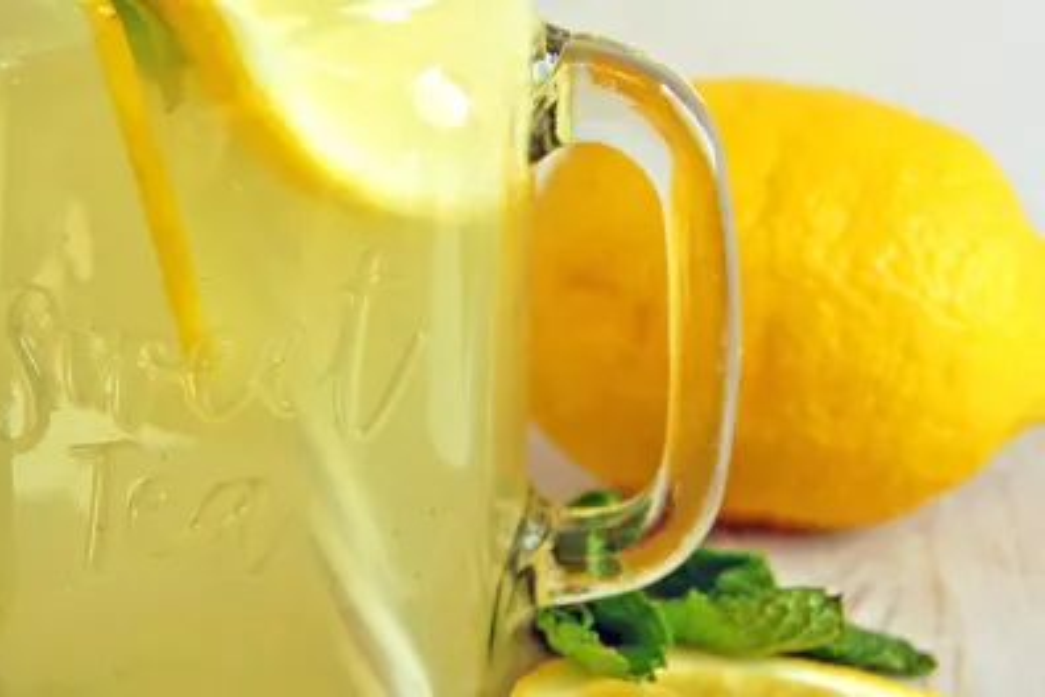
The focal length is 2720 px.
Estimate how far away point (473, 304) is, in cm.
38.1
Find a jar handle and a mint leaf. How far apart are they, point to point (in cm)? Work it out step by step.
Jar handle: pixel (690, 328), depth ≈ 40.4 cm
Mint leaf: pixel (756, 621), depth ≈ 42.0 cm
Difference in the image plane ≈ 4.7 cm
Depth difference = 42.0 - 40.4 = 1.6 cm
Straight-line distance = √(difference in the image plane² + depth difference²) = √(4.7² + 1.6²) = 5.0 cm
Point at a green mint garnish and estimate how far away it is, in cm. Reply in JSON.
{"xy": [711, 619], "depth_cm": 42.0}
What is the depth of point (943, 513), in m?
0.497
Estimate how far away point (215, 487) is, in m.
0.376
